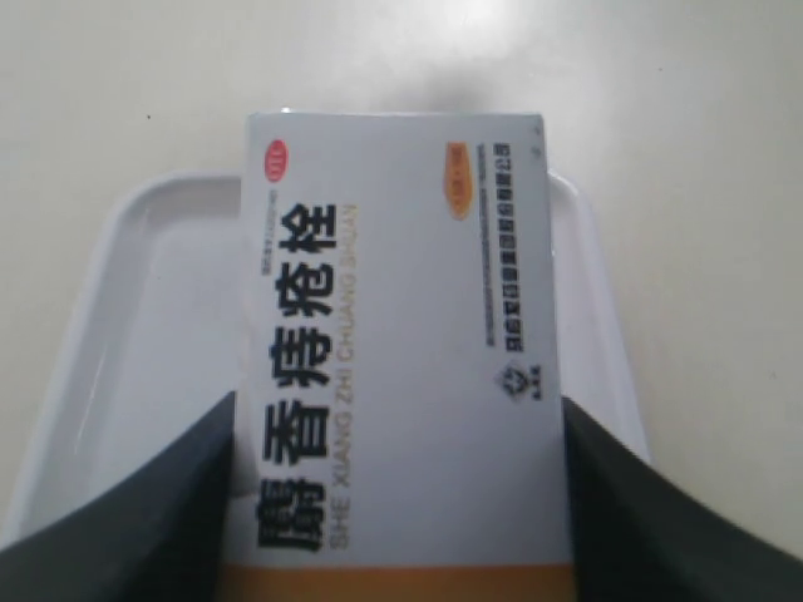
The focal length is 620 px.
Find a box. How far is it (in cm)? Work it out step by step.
Pixel: (399, 394)
Opposite edges: (246, 356), (556, 356)
Span in the image = 556 − 246 = 310 px
Real span ≈ 4.9 cm
Depth = focal length × real span / span in the image = 620 × 4.9 / 310 = 9.8 cm
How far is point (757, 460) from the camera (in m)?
0.196
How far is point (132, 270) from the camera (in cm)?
24.7
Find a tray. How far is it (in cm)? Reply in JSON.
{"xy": [146, 363], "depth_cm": 22.7}
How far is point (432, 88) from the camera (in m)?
0.302
